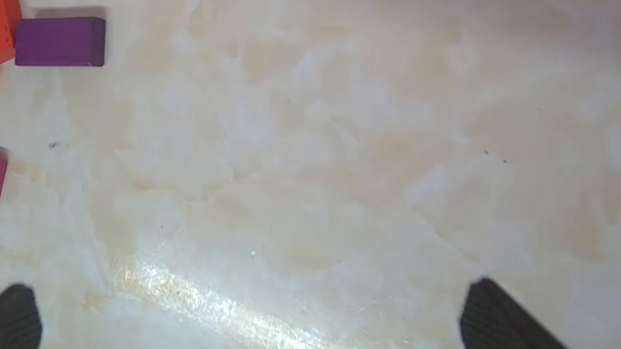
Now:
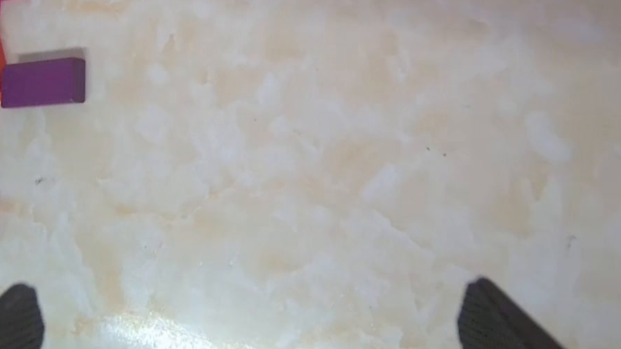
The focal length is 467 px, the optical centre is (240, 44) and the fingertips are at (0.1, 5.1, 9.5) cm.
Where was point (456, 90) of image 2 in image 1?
[525, 89]
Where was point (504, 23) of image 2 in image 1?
[591, 16]
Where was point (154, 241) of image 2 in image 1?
[171, 221]
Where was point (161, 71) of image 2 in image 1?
[188, 40]
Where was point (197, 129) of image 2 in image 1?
[224, 106]
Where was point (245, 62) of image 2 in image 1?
[282, 37]
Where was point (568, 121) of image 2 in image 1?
out of view
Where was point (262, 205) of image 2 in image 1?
[291, 195]
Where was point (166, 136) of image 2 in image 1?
[189, 110]
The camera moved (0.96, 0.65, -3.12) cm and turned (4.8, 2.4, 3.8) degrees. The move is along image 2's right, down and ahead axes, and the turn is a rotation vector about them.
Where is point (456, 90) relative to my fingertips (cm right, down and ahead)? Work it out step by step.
In image 1: (525, 89)
Lens distortion: small
Corrected for the turn = (525, 89) rotated by (-4.8, -2.4, -3.8) degrees = (505, 109)
Shift in x = 505 - 456 = 49 px
Pixels from centre = 505 - 240 = 265 px
Depth = (focal length * move right - pixels from centre * move ahead) / shift = (467 * 0.96 - 265 * (-3.12)) / 49 = (448.32 - (-826.8)) / 49 = 1275.12 / 49 = 26.0 cm
Right of the camera: about 12.0 cm
Down from the camera: about 2.4 cm
Offset = (right, down, depth) - fingertips = (12.0, 2.4, 26.0) - (0.1, 5.1, 9.5) = (11.9, -2.7, 16.5) cm
Is that point where the fingertips would close? no
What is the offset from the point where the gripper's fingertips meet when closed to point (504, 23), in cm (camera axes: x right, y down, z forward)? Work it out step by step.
In image 1: (591, 16)
Lens distortion: small
Corrected for the turn = (591, 16) rotated by (-4.8, -2.4, -3.8) degrees = (559, 34)
Shift in x = 559 - 504 = 55 px
Pixels from centre = 559 - 240 = 319 px
Depth = (focal length * move right - pixels from centre * move ahead) / shift = (467 * 0.96 - 319 * (-3.12)) / 55 = (448.32 - (-995.28)) / 55 = 1443.6 / 55 = 26.2 cm
Right of the camera = (x - centre x) * depth / focal length = (504 - 240) * 26.2 / 467 = 14.8 cm
Down from the camera = (y - centre y) * depth / focal length = (23 - 44) * 26.2 / 467 = -1.2 cm
Offset = (right, down, depth) - fingertips = (14.8, -1.2, 26.2) - (0.1, 5.1, 9.5) = (14.7, -6.3, 16.7) cm
Is that point where the fingertips would close? no
